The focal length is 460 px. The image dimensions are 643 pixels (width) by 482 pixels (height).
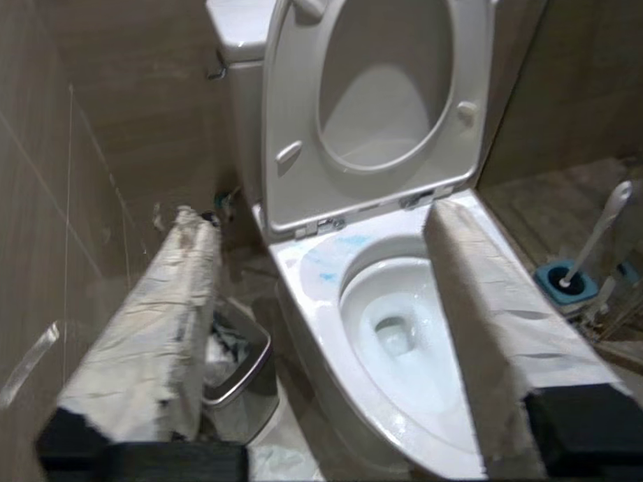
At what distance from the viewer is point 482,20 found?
2.186 feet

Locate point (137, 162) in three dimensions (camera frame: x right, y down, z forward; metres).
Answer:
(-0.412, -0.176, 0.981)

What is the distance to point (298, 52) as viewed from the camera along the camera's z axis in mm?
591

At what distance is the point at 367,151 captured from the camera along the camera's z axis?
75.5 cm

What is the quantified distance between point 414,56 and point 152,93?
20.01 inches

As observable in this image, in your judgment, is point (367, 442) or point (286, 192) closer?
point (286, 192)

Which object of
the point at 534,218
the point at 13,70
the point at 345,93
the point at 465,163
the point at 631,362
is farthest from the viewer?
the point at 534,218

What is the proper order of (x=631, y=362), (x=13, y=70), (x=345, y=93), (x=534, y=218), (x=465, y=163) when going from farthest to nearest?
1. (x=534, y=218)
2. (x=631, y=362)
3. (x=465, y=163)
4. (x=345, y=93)
5. (x=13, y=70)

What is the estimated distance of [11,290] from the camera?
0.39 metres

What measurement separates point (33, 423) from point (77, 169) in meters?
0.47

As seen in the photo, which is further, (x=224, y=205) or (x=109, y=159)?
(x=224, y=205)

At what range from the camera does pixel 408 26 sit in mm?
644

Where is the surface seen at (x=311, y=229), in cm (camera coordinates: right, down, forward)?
(-2.0, -2.0, 79.1)

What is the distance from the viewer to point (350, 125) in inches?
28.45

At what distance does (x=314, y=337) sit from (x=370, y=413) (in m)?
0.14

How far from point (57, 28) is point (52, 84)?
0.365 feet

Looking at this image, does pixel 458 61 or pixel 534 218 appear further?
pixel 534 218

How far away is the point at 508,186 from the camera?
1452 mm

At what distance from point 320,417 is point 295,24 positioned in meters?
0.81

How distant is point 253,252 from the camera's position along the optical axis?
133.8cm

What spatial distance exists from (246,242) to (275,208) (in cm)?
60.6

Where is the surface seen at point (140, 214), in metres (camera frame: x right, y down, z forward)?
(-0.452, -0.066, 1.096)

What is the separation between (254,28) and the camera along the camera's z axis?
0.62 metres
